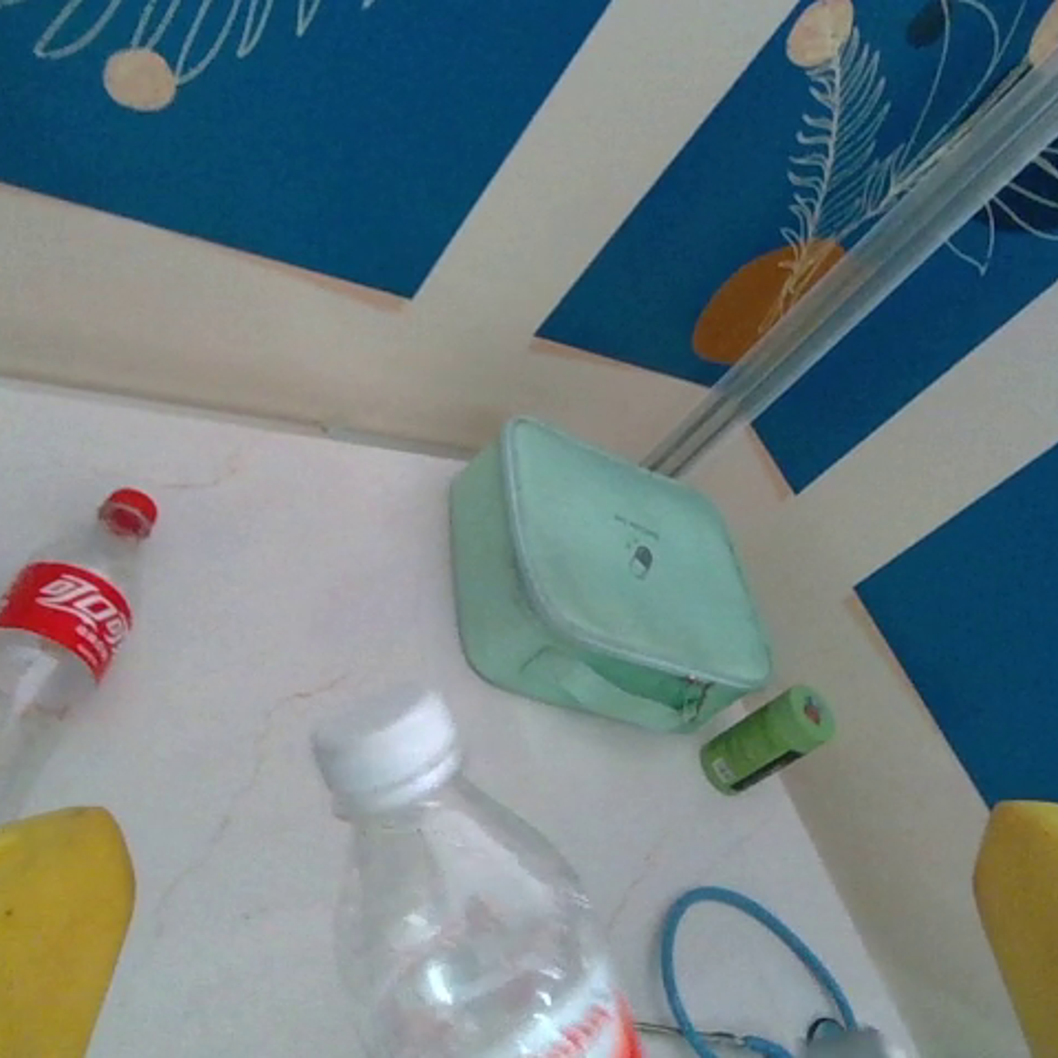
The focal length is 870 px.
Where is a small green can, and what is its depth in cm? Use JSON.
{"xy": [792, 726], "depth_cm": 67.1}
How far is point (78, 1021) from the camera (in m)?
0.09
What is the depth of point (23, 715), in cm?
40.0
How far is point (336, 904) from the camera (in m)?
0.48
